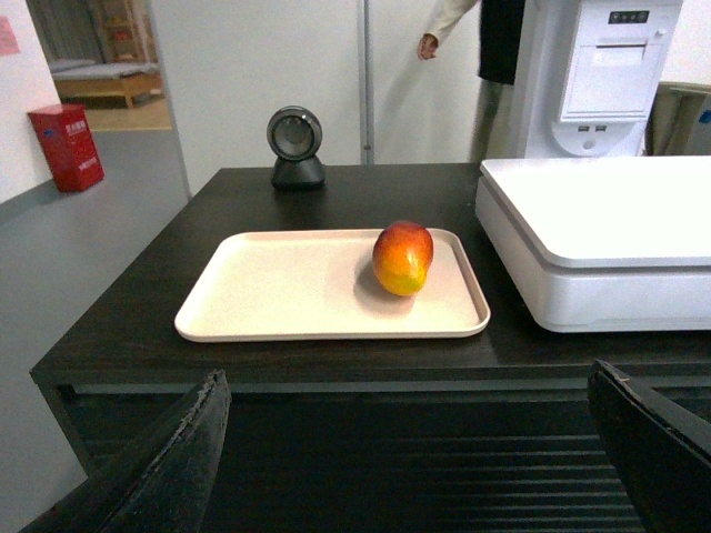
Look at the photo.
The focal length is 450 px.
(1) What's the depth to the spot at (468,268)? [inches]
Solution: roughly 19.5 in
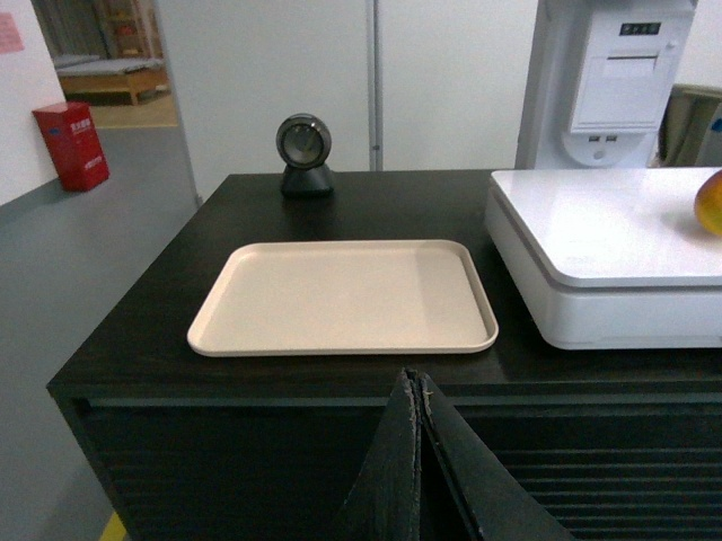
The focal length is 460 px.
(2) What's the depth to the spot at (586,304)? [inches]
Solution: roughly 14.9 in
